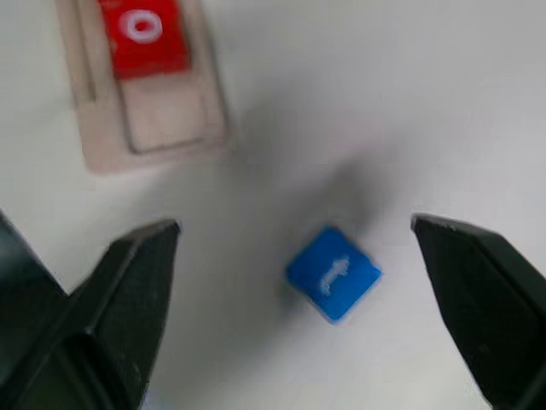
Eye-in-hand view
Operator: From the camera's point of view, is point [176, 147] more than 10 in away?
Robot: nope
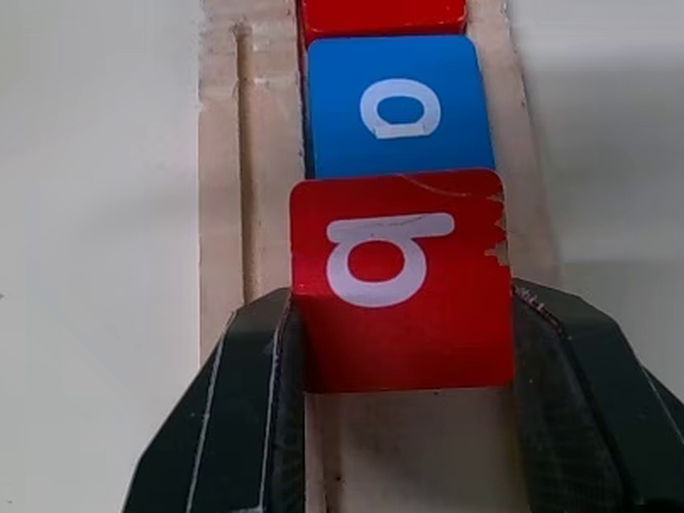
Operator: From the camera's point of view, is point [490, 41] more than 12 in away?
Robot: nope
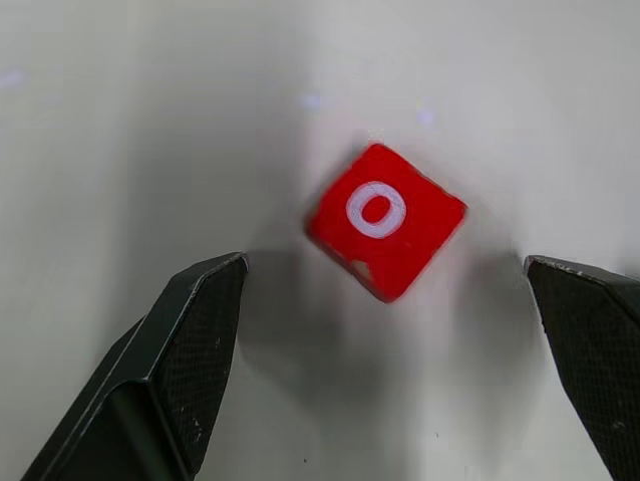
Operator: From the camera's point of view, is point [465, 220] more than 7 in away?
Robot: nope
